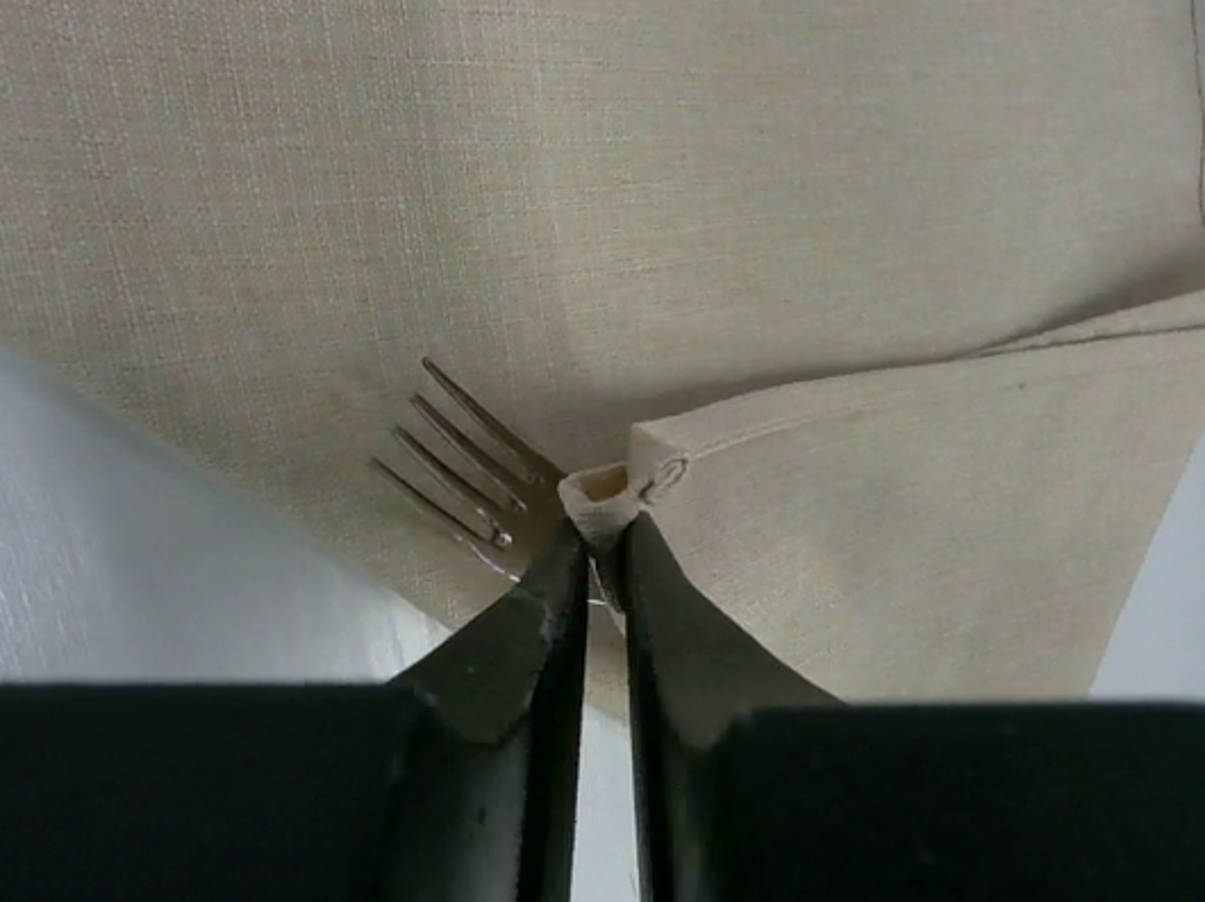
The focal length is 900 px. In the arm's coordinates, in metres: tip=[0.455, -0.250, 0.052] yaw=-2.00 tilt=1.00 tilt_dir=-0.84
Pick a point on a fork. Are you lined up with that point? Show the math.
Fork: at (508, 516)
Spot straight below the gripper: (598, 531)
Offset right in the picture ≈ 0.000 m
Offset up in the picture ≈ -0.001 m
Picture right, in the arm's axes = (cos(yaw), sin(yaw)) = (cos(-2.00), sin(-2.00)) = (-0.416, -0.909)
Picture up, in the arm's axes = (-sin(yaw), cos(yaw)) = (0.909, -0.416)
Move = offset right · picture right + offset up · picture up = 0.000 · (-0.416, -0.909) + (-0.001) · (0.909, -0.416) = (-0.001, 0.000) m
Goal = tip + move = (0.455, -0.250) + (-0.001, 0.000) = (0.454, -0.250) m
Distance to move = √((-0.001)² + 0.000²) = 0.001 m
Lined up (within 0.02 m)? 0.001 < 0.02, so yes
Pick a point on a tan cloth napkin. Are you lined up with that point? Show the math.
Tan cloth napkin: at (649, 148)
Spot straight below the gripper: (598, 531)
Offset right in the picture ≈ 0.034 m
Offset up in the picture ≈ 0.079 m
Picture right, in the arm's axes = (cos(yaw), sin(yaw)) = (cos(-2.00), sin(-2.00)) = (-0.416, -0.909)
Picture up, in the arm's axes = (-sin(yaw), cos(yaw)) = (0.909, -0.416)
Move = offset right · picture right + offset up · picture up = 0.034 · (-0.416, -0.909) + 0.079 · (0.909, -0.416) = (0.058, -0.064) m
Goal = tip + move = (0.455, -0.250) + (0.058, -0.064) = (0.513, -0.314) m
Distance to move = √(0.058² + (-0.064)²) = 0.086 m
Lined up (within 0.02 m)? 0.086 ≥ 0.02, so no
